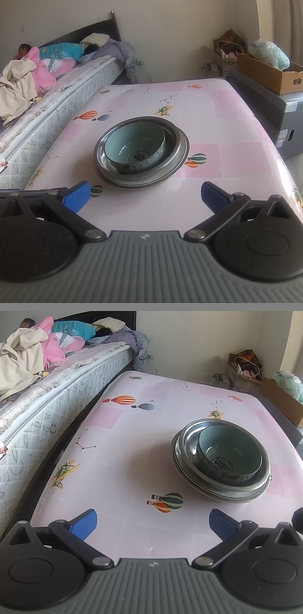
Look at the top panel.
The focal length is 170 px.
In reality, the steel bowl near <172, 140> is 17.4 centimetres wide.
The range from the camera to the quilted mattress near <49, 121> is 80.4 centimetres.
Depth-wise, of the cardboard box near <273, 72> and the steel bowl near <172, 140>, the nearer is the steel bowl.
